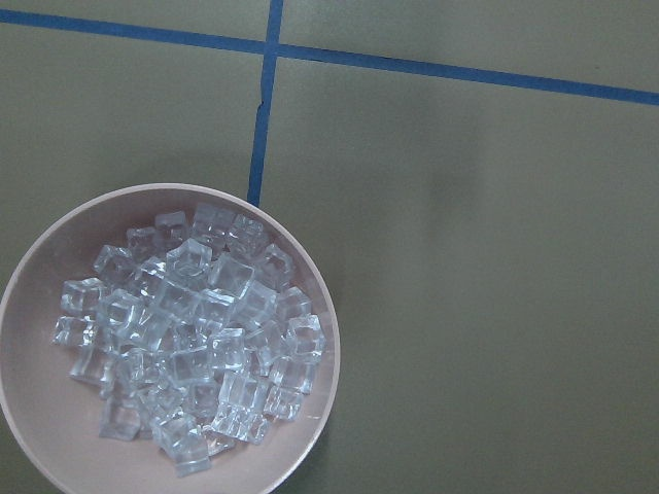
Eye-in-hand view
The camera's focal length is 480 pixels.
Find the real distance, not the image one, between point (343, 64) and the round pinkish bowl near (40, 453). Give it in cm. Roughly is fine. distance from point (343, 64) to the round pinkish bowl near (40, 453) is roughly 34 cm
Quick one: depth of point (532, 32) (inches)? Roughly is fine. The range from the camera to point (532, 32) is 15 in.
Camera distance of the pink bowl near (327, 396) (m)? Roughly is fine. In camera coordinates, the pink bowl near (327, 396) has a depth of 0.29 m.
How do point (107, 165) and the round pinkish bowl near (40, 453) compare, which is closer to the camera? Of point (107, 165) and the round pinkish bowl near (40, 453), nearest the camera position is the round pinkish bowl near (40, 453).
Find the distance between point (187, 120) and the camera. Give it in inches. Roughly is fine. Point (187, 120) appears at a camera distance of 15 in.
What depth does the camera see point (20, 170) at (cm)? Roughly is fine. From where the picture was taken, point (20, 170) is about 37 cm away.
